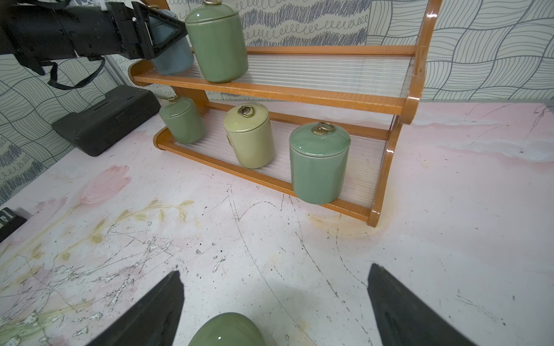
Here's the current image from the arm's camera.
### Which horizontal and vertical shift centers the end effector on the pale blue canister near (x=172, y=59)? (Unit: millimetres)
left: 187 millimeters, up: 97 millimeters

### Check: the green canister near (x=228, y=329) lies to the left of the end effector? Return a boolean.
true

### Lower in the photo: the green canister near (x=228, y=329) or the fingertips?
the green canister near (x=228, y=329)

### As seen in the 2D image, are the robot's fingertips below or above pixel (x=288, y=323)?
above

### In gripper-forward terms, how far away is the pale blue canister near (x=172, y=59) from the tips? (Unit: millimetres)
331 millimeters

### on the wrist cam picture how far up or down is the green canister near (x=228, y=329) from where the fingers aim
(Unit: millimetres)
down: 98 millimeters

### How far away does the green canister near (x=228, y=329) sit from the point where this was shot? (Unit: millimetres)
163 millimeters

